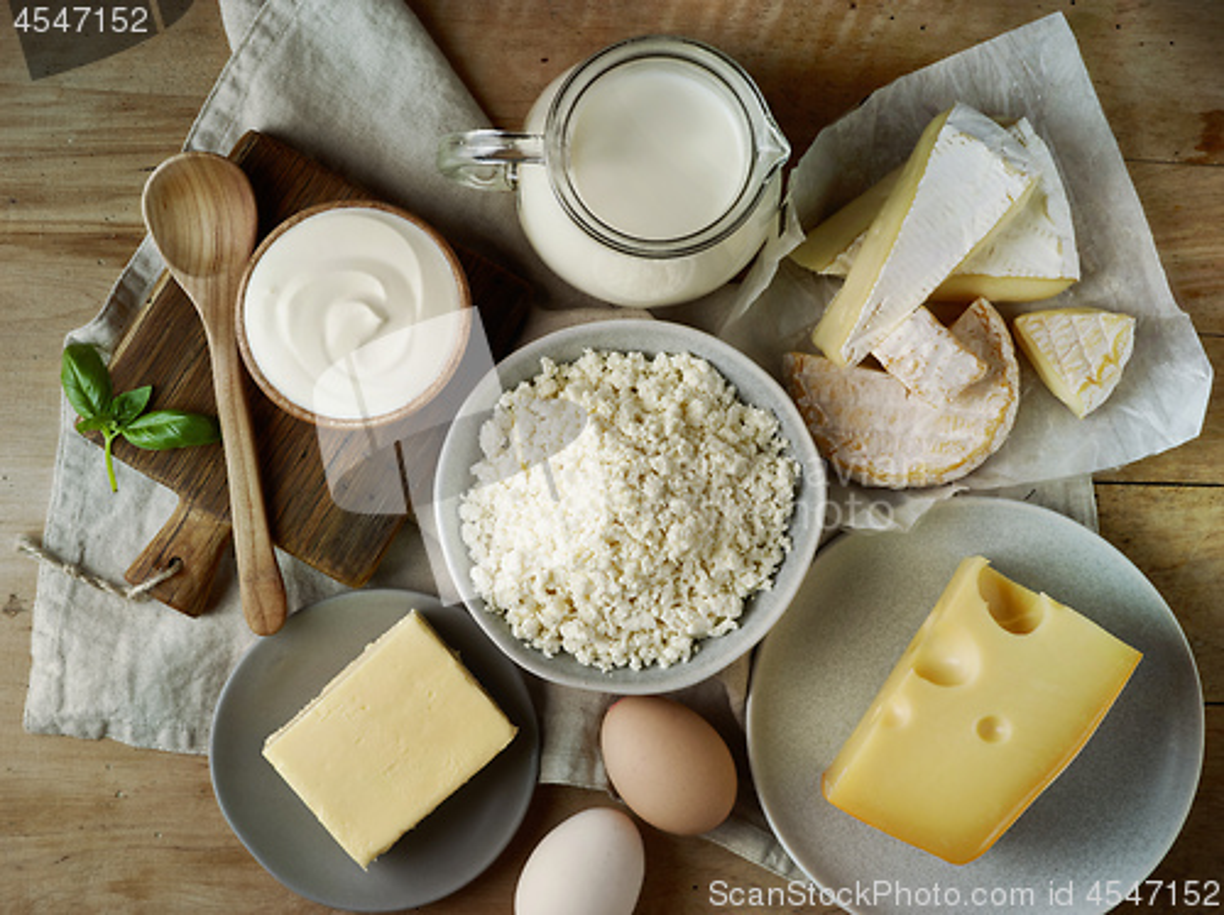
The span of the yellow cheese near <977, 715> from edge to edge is 8.2 cm.
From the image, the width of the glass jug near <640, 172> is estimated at 12.3 cm.
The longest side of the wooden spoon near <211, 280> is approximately 20.6 cm.
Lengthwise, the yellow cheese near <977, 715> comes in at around 12.2 cm.
